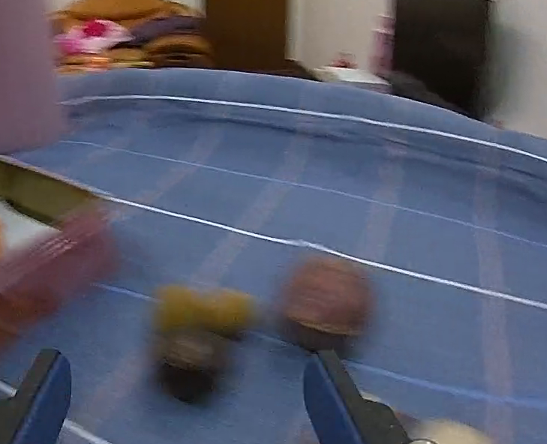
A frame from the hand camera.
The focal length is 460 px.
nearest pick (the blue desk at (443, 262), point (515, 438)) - Point (515, 438).
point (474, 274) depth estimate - 0.300 meters.
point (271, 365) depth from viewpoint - 0.218 meters.
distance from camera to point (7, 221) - 0.308 meters.
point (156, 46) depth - 3.110 meters.
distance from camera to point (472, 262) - 0.312 meters.
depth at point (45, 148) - 0.445 meters.
